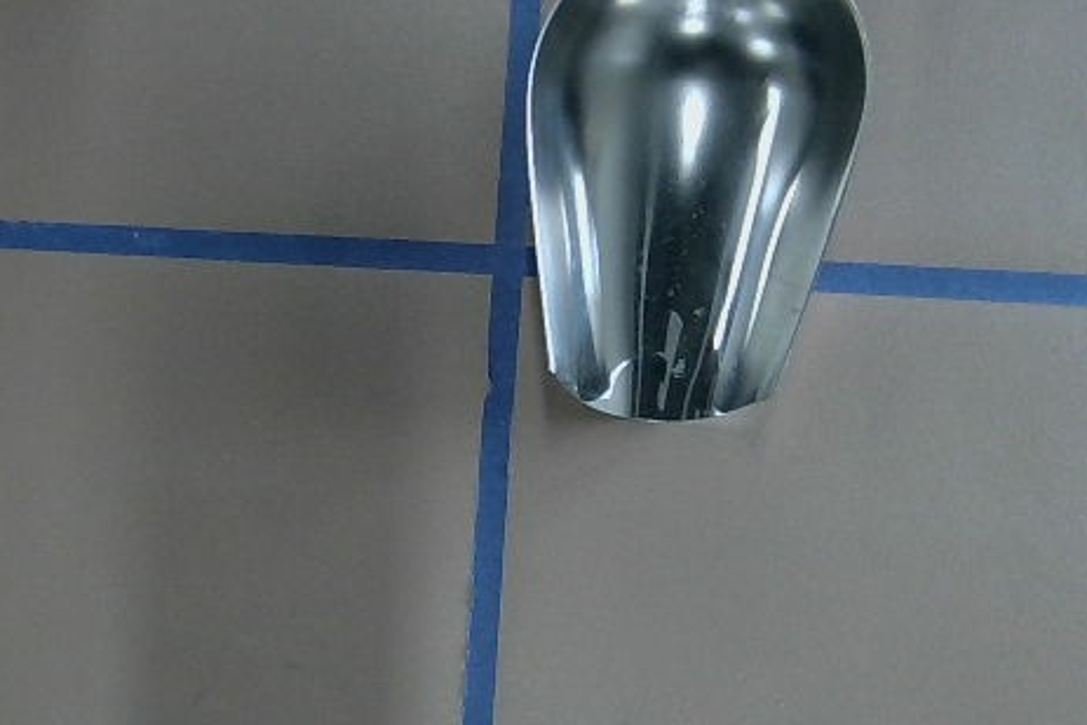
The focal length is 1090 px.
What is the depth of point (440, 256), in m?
0.36
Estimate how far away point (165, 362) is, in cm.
36.7
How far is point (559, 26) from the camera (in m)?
0.32
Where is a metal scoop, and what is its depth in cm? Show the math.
Position in the image: (696, 99)
Edges: (529, 112), (860, 112)
Span in pixels = 860 − 529 = 331 px
True span ≈ 9.5 cm
Depth = focal length × true span / span in pixels = 1090 × 9.5 / 331 = 31.3 cm
